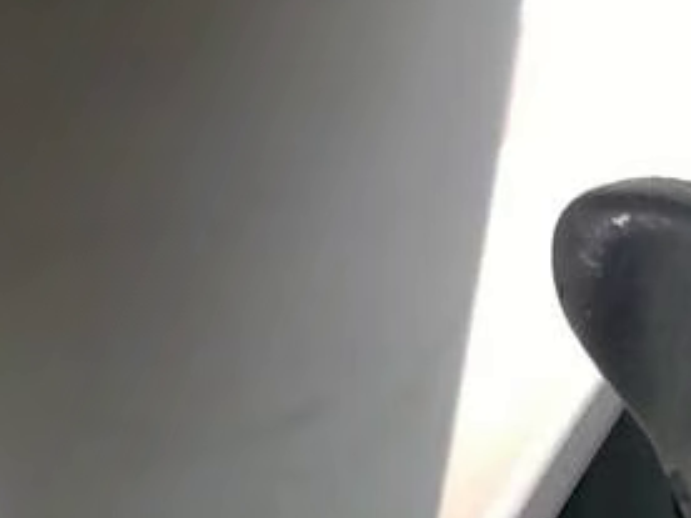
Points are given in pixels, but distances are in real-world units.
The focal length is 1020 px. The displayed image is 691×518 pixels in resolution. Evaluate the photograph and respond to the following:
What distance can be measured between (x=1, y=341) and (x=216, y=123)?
13 mm

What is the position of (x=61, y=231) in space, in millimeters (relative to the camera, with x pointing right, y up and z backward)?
(-12, 1, -41)

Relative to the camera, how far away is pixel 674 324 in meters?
0.078

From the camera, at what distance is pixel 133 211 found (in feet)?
0.136

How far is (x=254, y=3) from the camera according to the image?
3.9 cm

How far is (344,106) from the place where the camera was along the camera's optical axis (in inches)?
1.80

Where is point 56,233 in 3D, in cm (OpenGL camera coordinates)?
(-1.2, 0.1, -4.1)

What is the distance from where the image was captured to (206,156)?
0.042 m

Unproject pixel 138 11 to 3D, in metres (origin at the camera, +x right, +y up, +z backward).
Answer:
(-0.008, 0.009, -0.037)

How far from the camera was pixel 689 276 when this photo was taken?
3.00 inches

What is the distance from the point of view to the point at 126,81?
1.49 inches

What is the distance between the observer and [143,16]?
0.121ft

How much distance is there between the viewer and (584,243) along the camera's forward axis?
0.278 feet
